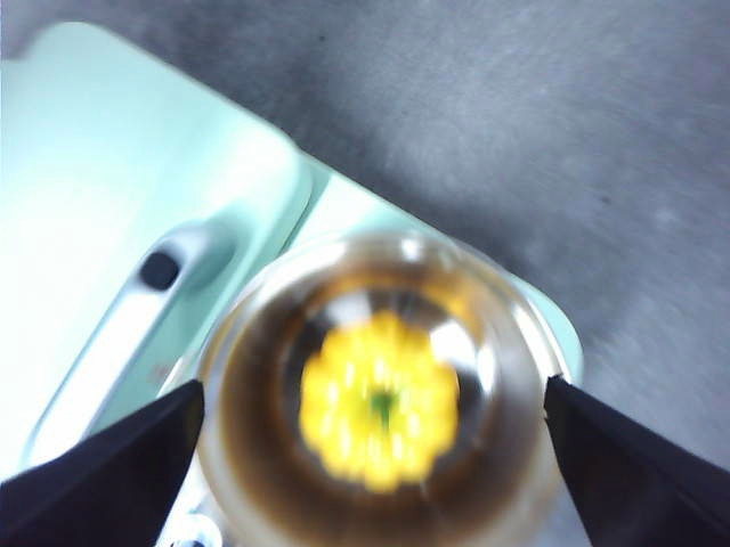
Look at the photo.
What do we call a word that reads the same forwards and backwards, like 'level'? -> It is called a palindrome.
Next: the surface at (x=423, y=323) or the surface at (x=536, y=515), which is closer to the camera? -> the surface at (x=536, y=515)
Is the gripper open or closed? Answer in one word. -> Open
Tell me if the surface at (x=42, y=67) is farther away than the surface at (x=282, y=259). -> yes
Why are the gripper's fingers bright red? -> The gripper's fingers are not red; they are black.
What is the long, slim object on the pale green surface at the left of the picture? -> It looks like a silvery handle or bar with a dark spot near its upper end.
